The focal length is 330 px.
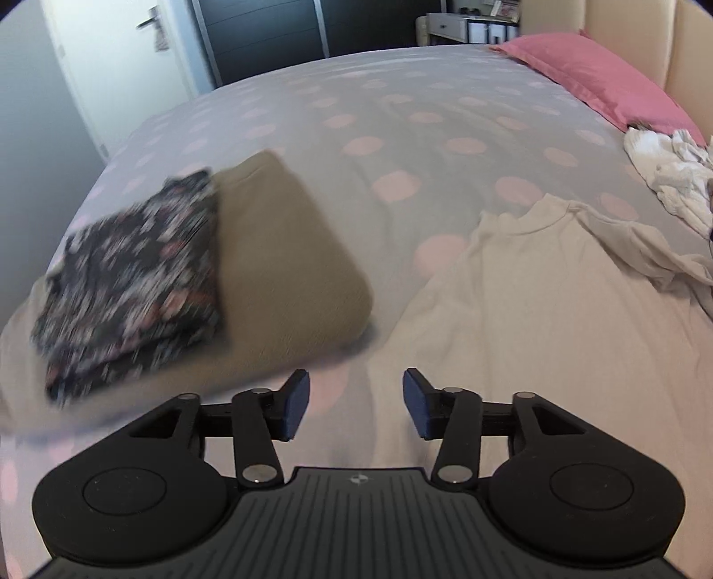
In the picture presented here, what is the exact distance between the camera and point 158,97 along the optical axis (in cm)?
164.4

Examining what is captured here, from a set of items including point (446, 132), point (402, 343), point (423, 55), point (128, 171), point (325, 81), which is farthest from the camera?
point (423, 55)

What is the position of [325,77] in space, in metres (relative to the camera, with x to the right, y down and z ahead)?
(-0.107, -0.716, 0.903)

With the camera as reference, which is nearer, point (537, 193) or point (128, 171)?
point (537, 193)

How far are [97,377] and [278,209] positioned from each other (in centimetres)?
24.9

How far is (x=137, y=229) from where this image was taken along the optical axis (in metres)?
0.30

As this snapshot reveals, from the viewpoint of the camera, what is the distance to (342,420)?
253 mm

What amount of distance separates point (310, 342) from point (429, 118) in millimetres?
560

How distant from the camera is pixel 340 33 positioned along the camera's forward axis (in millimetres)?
1728

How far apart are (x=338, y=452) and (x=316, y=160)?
1.492 feet

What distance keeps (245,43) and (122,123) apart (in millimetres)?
1024

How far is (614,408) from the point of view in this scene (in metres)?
0.21

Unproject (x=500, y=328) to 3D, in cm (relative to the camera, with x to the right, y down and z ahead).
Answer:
(13.0, 2.7, 28.6)

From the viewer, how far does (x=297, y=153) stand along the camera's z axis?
1.800 ft

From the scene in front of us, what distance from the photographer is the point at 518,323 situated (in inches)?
11.26

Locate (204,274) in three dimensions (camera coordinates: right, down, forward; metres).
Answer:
(-0.123, -0.019, 0.245)

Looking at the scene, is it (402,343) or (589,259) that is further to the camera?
(589,259)

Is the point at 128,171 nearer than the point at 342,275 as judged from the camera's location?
No

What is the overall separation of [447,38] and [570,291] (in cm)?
191.1

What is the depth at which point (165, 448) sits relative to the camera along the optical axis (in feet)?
0.20

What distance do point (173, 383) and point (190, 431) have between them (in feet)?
0.69

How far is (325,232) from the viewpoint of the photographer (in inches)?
11.82

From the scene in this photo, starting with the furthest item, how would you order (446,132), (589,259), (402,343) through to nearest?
(446,132) > (589,259) > (402,343)
